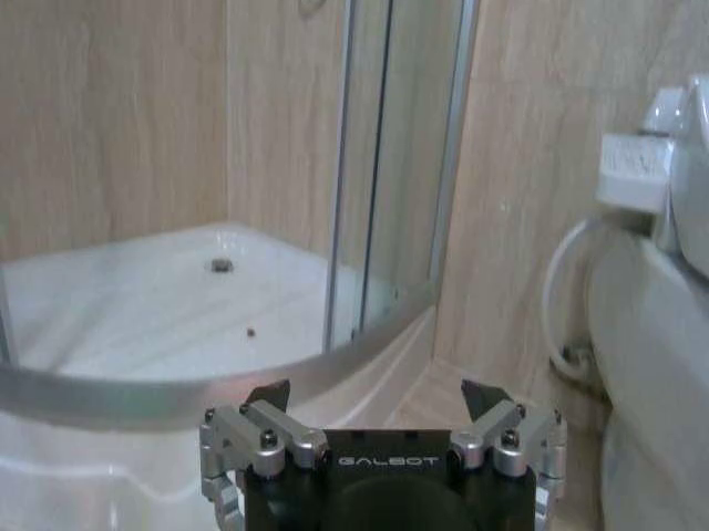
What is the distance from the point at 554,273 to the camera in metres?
0.620

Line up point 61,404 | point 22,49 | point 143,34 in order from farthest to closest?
1. point 143,34
2. point 22,49
3. point 61,404

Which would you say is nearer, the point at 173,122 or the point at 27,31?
the point at 27,31

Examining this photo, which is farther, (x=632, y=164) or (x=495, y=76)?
(x=495, y=76)

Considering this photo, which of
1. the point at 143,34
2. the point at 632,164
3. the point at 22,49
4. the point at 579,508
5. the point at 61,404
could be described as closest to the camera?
the point at 632,164

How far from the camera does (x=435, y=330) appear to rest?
1.005m

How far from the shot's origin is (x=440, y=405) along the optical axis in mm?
866

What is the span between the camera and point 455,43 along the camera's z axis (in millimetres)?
824

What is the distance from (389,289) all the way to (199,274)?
1.990 feet

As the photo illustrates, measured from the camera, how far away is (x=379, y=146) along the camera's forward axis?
2.011 feet

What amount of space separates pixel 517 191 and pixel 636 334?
0.501 metres

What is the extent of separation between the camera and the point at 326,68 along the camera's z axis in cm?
104.1

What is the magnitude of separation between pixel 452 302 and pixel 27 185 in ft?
3.597

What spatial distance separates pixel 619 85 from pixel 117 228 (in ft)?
4.333

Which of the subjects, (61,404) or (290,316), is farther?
(290,316)

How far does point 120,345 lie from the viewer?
2.421 ft

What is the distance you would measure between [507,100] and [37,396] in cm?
94.9

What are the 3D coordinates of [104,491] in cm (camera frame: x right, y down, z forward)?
(-34.7, 22.7, 48.8)

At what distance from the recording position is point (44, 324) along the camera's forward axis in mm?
782

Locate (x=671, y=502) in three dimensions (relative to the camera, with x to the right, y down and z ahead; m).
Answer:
(0.314, 0.175, 0.359)

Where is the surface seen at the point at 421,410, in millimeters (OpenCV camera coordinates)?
(146, 244, 835)

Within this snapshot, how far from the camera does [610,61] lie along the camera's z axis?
0.717 metres

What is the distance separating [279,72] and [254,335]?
653 mm
